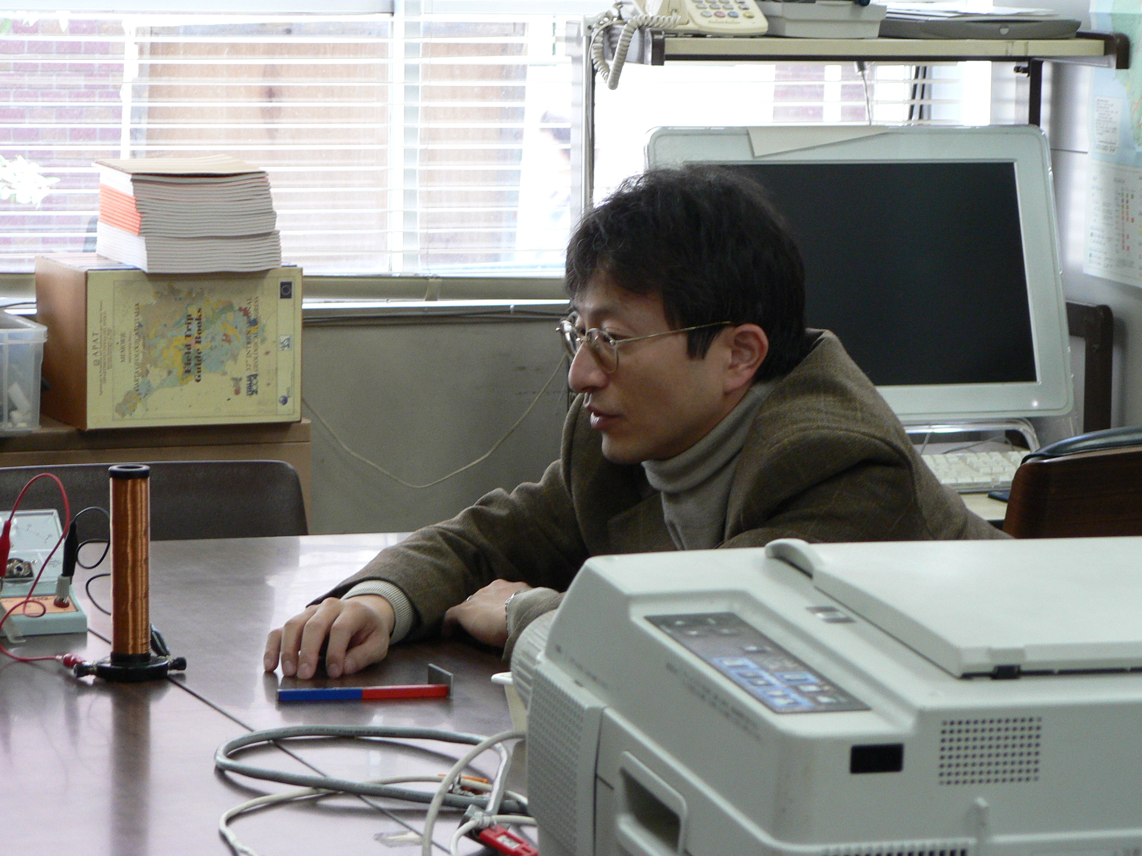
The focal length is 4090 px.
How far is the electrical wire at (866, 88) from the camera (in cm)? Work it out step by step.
Opposite edges: (860, 60), (872, 123)
True size ≈ 9.4 cm
Size in pixels = √((872 - 860)² + (123 - 60)²) = 64 px
Distance from the camera = focal length · true size / size in pixels = 4090 · 9.4 / 64 = 600.7 cm
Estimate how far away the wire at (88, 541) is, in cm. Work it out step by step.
Opposite edges: (88, 506), (88, 569)
True size ≈ 6.1 cm
Size in pixels = 569 - 506 = 63 px
Distance from the camera = focal length · true size / size in pixels = 4090 · 6.1 / 63 = 396.0 cm
